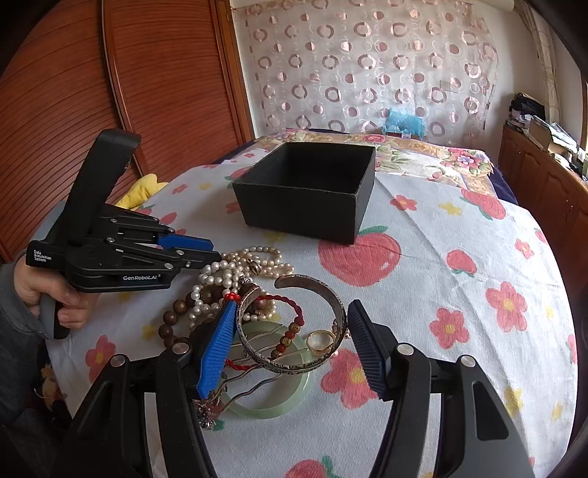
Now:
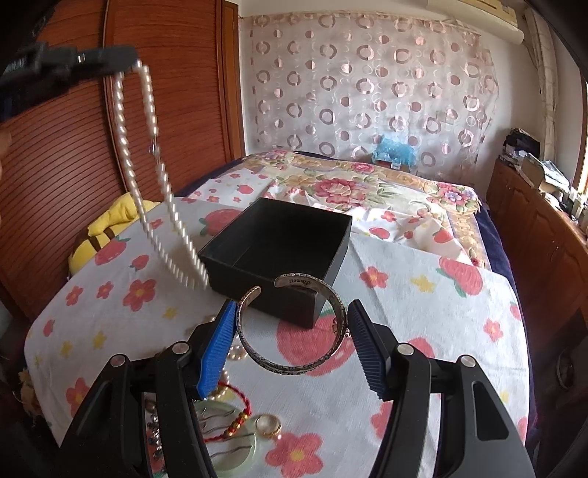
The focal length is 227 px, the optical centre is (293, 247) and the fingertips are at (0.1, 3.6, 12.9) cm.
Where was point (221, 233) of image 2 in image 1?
[253, 167]
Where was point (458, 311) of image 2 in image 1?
[487, 231]
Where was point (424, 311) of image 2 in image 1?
[457, 230]
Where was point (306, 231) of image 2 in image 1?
[332, 167]
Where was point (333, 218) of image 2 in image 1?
[356, 151]
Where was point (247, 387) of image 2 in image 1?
[297, 295]
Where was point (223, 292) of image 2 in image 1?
[258, 224]
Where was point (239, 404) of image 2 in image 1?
[289, 315]
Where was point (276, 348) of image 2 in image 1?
[319, 264]
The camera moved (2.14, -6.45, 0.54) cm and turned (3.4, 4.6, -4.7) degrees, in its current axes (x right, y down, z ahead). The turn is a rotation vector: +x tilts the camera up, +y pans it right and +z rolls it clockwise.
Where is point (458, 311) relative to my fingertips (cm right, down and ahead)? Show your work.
In image 1: (487, 231)
Lens distortion: too large to triangulate
Depth ≈ 20.7 cm
Right of the camera ≈ 19.4 cm
Down from the camera ≈ 7.5 cm
From the fingertips = (right, down, depth) - fingertips = (19.4, 7.5, 20.7) - (0.1, 3.6, 12.9) = (19.3, 3.9, 7.8) cm
Between the fingers? no
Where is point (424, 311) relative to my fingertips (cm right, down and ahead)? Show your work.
In image 1: (457, 230)
Lens distortion: too large to triangulate
Depth ≈ 21.4 cm
Right of the camera ≈ 14.6 cm
Down from the camera ≈ 7.1 cm
From the fingertips = (right, down, depth) - fingertips = (14.6, 7.1, 21.4) - (0.1, 3.6, 12.9) = (14.5, 3.5, 8.5) cm
Between the fingers? no
